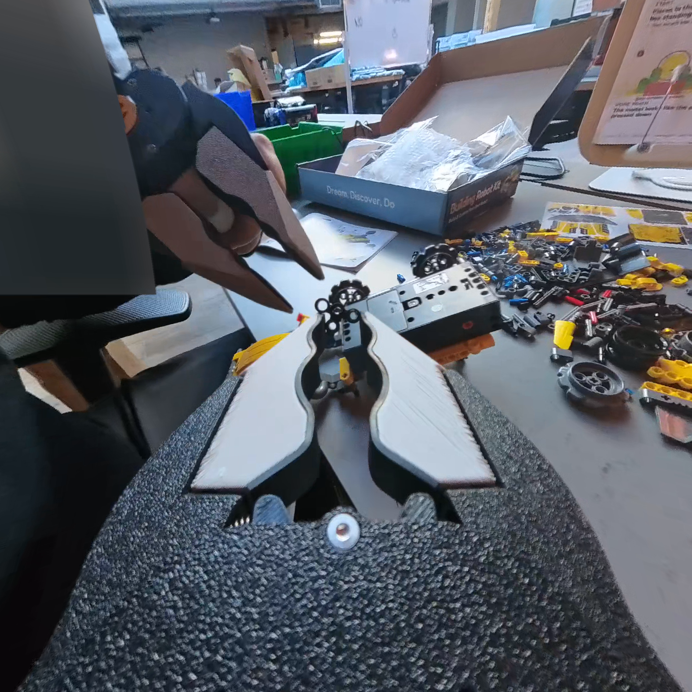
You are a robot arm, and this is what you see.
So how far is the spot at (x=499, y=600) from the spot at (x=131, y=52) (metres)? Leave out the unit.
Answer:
7.513
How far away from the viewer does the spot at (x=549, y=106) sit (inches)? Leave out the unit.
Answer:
17.8
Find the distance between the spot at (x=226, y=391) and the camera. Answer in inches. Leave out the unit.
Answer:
3.5
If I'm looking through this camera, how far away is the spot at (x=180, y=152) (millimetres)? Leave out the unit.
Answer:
163
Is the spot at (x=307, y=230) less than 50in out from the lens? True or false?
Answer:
true
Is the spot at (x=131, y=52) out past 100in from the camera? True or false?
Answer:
true
